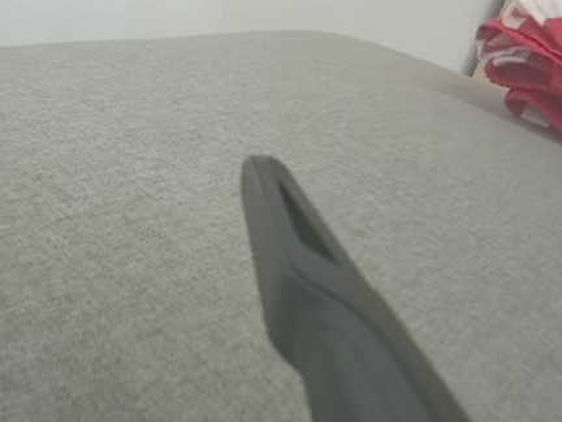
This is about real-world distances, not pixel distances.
Measured point to point, point (x=293, y=232) and point (x=363, y=395) are 2.6 cm apart.
Of point (x=324, y=279) and point (x=106, y=22), the camera is closer to point (x=324, y=279).
The camera sees point (x=363, y=395) at a depth of 7.6 cm.
